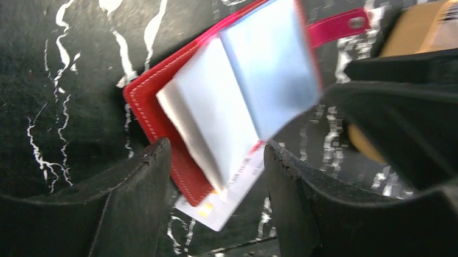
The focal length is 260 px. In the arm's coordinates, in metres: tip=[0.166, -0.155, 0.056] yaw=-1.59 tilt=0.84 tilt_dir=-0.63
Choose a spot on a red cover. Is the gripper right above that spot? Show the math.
Red cover: pixel (331, 28)
Where the gripper would land: (204, 138)
Error right in the picture ~ 0.129 m
Error up in the picture ~ 0.071 m
Picture right, in the arm's axes = (cos(yaw), sin(yaw)) = (cos(-1.59), sin(-1.59)) = (-0.019, -1.000)
Picture up, in the arm's axes = (-sin(yaw), cos(yaw)) = (1.000, -0.019)
Move = error right * picture right + error up * picture up = 0.129 * (-0.019, -1.000) + 0.071 * (1.000, -0.019) = (0.069, -0.130) m
Goal = tip + move = (0.166, -0.155) + (0.069, -0.130) = (0.235, -0.285) m
Length of the move = sqrt(0.069**2 + (-0.130)**2) = 0.147 m
Lined up (within 0.02 m)? 0.147 >= 0.02, so no
